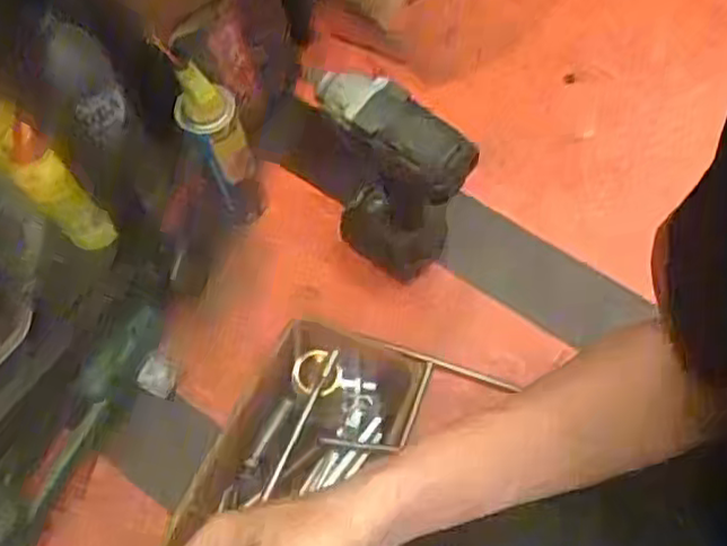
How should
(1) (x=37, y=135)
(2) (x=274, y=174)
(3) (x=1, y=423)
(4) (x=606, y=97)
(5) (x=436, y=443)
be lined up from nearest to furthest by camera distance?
(5) (x=436, y=443) → (1) (x=37, y=135) → (3) (x=1, y=423) → (2) (x=274, y=174) → (4) (x=606, y=97)

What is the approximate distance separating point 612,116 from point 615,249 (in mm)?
194

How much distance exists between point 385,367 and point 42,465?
372 millimetres

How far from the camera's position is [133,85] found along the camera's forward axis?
724mm

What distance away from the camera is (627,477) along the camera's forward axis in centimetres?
43.2

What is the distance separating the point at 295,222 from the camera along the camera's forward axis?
3.078 ft

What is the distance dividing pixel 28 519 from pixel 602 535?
1.942 ft

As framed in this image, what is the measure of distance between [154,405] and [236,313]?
139 mm

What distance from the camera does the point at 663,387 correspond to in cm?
42.1

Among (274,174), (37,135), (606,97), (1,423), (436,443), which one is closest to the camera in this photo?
(436,443)

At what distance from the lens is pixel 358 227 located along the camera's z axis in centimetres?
84.9

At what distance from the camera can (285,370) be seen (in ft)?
2.505

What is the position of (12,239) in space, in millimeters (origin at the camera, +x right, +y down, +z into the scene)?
(-340, -32, 725)

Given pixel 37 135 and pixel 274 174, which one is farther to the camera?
pixel 274 174

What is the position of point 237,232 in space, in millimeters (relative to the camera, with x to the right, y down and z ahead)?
(-155, -49, 921)

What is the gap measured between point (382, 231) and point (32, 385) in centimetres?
40.5

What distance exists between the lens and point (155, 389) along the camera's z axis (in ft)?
2.757

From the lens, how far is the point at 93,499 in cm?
80.0

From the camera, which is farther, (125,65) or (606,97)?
(606,97)

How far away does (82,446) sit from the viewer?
31.59 inches

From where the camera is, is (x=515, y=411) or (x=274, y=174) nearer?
(x=515, y=411)

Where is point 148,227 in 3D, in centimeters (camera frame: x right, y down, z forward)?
(-22.3, -4.7, 77.5)

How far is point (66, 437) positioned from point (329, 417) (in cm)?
28.0
